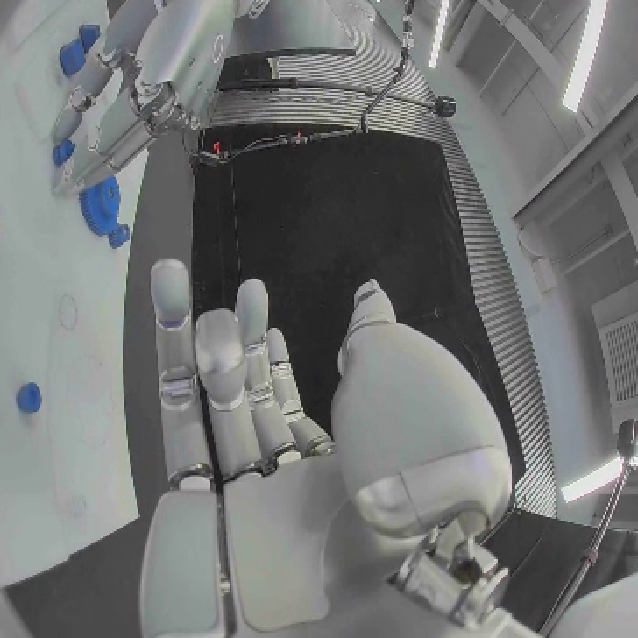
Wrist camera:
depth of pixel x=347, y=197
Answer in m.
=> The camera is 1.054 meters from pixel x=347, y=197.
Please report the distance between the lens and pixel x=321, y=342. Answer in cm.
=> Around 91.9 centimeters.
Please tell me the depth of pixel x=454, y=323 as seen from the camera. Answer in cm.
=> Its depth is about 105.7 centimeters.
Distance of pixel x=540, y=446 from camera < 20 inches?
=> No.
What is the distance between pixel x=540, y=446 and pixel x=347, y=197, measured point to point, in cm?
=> About 193.1 centimeters apart.
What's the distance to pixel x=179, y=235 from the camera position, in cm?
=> The depth is 46.5 centimeters.
